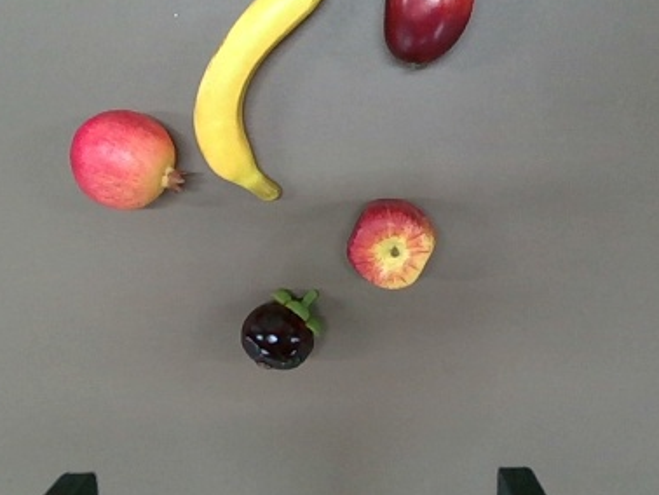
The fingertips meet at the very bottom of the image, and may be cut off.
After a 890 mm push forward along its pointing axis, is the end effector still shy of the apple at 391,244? No.
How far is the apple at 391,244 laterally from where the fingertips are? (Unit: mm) Right: 45 mm.
